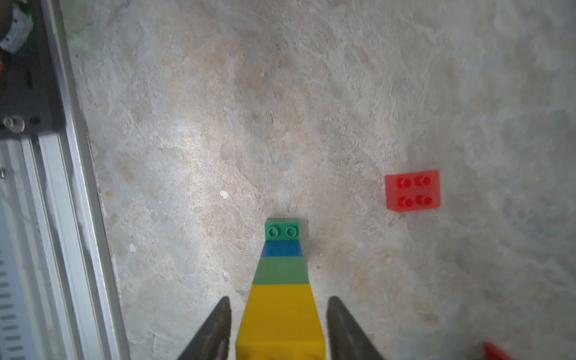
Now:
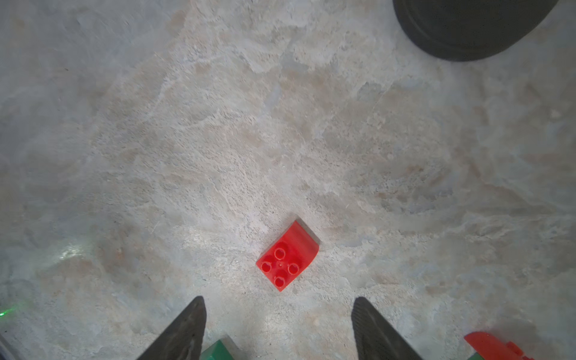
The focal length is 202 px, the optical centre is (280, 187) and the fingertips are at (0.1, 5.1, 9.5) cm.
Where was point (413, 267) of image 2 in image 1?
[489, 269]
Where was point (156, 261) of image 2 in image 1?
[290, 111]
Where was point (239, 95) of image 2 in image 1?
[468, 33]
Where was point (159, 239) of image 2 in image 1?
[307, 93]
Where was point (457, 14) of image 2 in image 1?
out of view
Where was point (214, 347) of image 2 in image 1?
[288, 222]
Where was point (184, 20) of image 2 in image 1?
out of view
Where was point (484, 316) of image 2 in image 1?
[507, 337]
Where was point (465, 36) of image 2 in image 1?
out of view
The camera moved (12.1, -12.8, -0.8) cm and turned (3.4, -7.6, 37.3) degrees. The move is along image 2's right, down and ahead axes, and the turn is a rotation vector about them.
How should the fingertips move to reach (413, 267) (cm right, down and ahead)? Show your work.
Match in image 1: (489, 269)
Lens distortion: small
Without the rotation = (489, 269) rotated by (-3.4, 7.6, -37.3) degrees = (568, 117)
Shift in x = 568 − 413 = 155 px
Pixels from centre = 568 − 280 = 288 px
Depth = (focal length × move right − pixels from centre × move ahead) / shift = (202 × 12.1 − 288 × (-0.8)) / 155 = (2444.2 − (-230.4)) / 155 = 2674.6 / 155 = 17.3 cm
Right of the camera ≈ 11.4 cm
Down from the camera ≈ 6.3 cm
Offset = (right, down, depth) − fingertips = (11.4, 6.3, 17.3) − (0.1, 5.1, 9.5) = (11.3, 1.2, 7.8) cm
Between the fingers? no
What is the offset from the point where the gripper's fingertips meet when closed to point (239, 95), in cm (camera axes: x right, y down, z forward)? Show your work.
Match in image 1: (468, 33)
Lens distortion: small
Without the rotation = (468, 33) rotated by (-3.4, 7.6, -37.3) degrees = (367, -55)
Shift in y = -55 − 95 = -150 px
Pixels from centre = -55 − 187 = -242 px
Depth = (focal length × move down − pixels from centre × move ahead) / shift = (202 × (-12.8) − (-242) × (-0.8)) / (-150) = (-2585.6 − 193.6) / (-150) = -2779.2 / (-150) = 18.5 cm
Right of the camera ≈ -3.8 cm
Down from the camera ≈ -7.8 cm
Offset = (right, down, depth) − fingertips = (-3.8, -7.8, 18.5) − (0.1, 5.1, 9.5) = (-3.9, -12.9, 9.0) cm
Between the fingers? no
